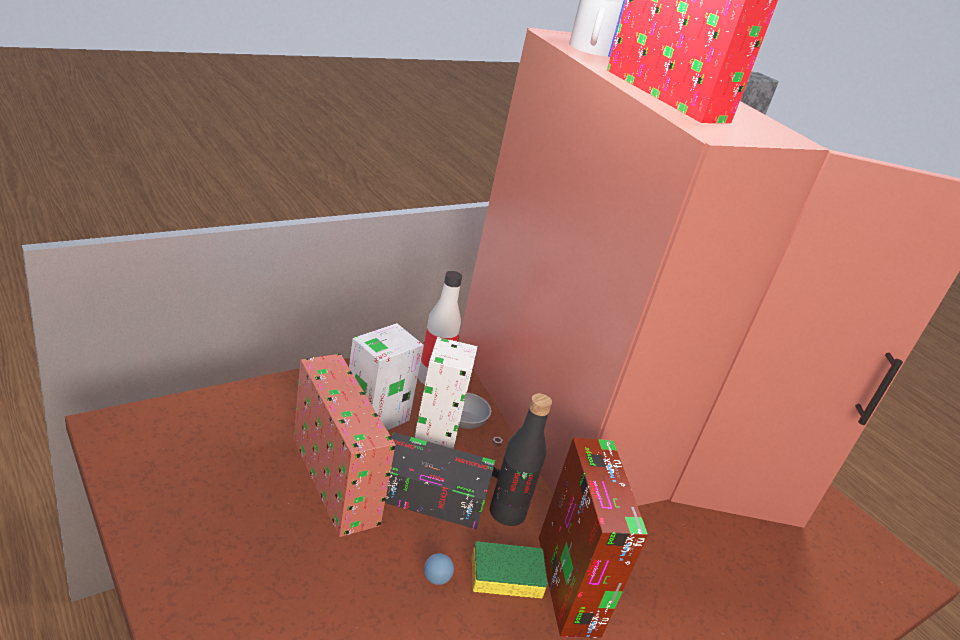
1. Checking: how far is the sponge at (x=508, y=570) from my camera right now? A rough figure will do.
1.1 m
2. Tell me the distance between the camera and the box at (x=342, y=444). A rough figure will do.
1.1 m
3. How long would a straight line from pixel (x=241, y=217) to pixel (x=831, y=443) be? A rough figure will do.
2.7 m
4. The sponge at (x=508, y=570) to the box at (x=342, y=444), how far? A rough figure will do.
0.3 m
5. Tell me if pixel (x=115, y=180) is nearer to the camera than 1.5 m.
No
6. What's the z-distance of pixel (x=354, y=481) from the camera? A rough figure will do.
1.1 m
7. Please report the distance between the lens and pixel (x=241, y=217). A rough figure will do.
3.3 m
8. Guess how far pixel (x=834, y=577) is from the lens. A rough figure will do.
1.3 m
